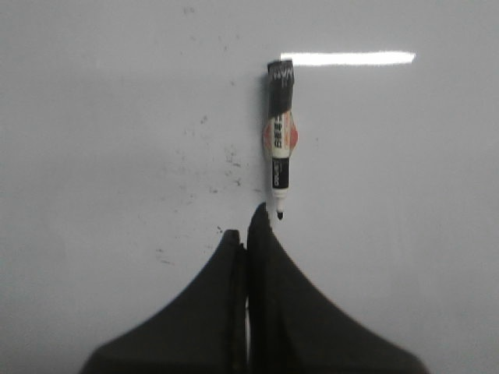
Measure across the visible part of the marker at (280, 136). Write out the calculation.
Physical span ≈ 13.9 cm
Edge pixels: (280, 61), (280, 219)
Span in the image = 219 - 61 = 158 px
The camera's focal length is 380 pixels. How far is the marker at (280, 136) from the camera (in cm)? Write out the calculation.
Depth = focal length · physical span / span in the image = 380 · 13.9 / 158 = 33.4 cm
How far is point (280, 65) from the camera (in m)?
0.301
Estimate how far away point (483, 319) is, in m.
0.381
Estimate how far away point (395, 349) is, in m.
0.064
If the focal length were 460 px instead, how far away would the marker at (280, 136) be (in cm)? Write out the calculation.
Depth = focal length · physical span / span in the image = 460 · 13.9 / 158 = 40.5 cm
